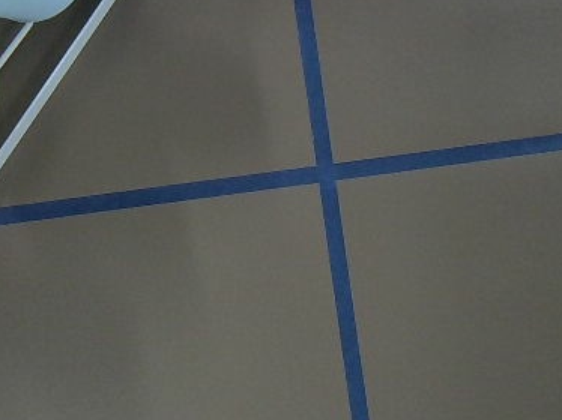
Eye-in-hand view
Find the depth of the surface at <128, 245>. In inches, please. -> The surface at <128, 245> sits about 15.8 inches away.
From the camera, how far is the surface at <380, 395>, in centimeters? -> The surface at <380, 395> sits about 40.4 centimeters away.
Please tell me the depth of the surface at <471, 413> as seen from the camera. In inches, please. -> 16.0 inches or so.
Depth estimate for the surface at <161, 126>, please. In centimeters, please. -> Estimated at 40.4 centimeters.
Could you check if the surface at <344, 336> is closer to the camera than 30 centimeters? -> Nope
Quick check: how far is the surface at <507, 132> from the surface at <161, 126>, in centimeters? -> roughly 20.2 centimeters
